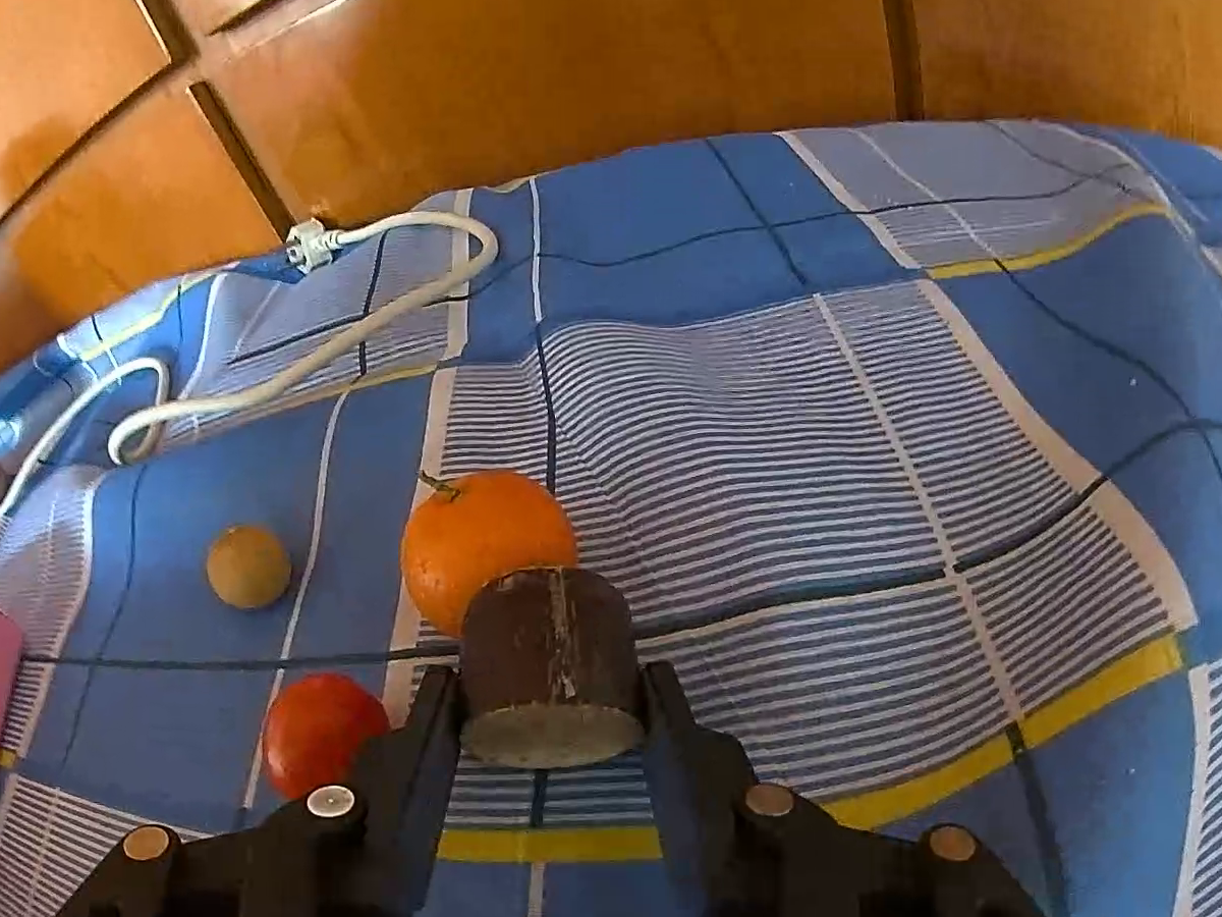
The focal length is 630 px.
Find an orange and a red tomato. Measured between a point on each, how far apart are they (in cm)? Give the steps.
Orange: pixel (479, 527), depth ≈ 12.7 cm
Red tomato: pixel (320, 716), depth ≈ 11.9 cm
Difference across the image ≈ 5.1 cm
Depth difference = 12.7 - 11.9 = 0.8 cm
Straight-line distance = √(difference across the image² + depth difference²) = √(5.1² + 0.8²) = 5.2 cm
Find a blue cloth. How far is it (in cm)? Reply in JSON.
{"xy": [948, 440], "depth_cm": 13.6}
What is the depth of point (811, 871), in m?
0.06
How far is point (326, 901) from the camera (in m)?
0.06
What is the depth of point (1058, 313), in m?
0.14
